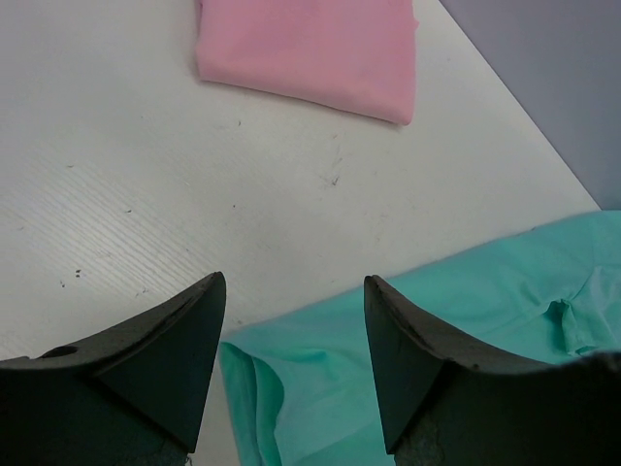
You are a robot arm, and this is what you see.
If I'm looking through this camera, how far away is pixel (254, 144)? It's 313mm away.
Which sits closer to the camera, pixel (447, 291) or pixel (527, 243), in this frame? The closer one is pixel (447, 291).
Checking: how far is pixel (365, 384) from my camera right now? It's 307mm away.
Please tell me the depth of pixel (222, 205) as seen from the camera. It's about 294mm away.
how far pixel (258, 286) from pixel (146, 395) My estimate is 219mm.
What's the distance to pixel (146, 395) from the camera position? It's about 78mm away.
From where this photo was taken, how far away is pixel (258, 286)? It's 296mm away.
